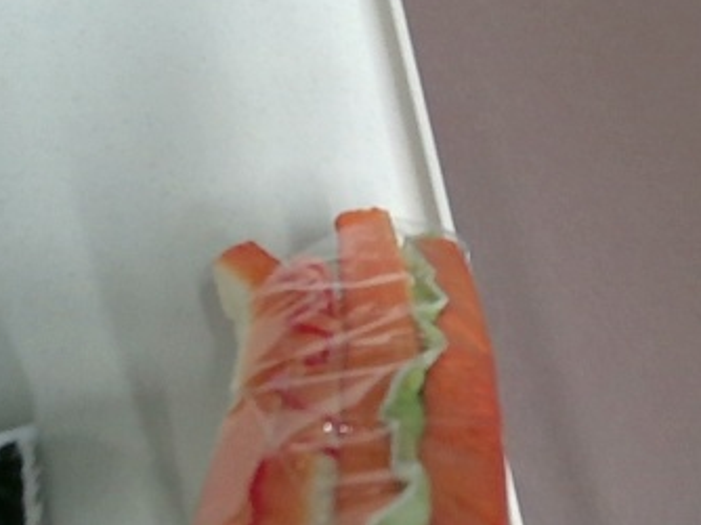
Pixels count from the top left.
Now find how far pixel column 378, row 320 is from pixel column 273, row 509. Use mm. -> 32 mm
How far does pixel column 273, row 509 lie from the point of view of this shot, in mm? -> 95 mm
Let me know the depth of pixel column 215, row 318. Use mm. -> 223 mm
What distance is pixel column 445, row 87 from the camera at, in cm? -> 24.1 cm
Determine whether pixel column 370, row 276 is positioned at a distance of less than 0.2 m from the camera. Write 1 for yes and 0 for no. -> 1
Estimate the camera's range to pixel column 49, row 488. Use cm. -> 21.3 cm
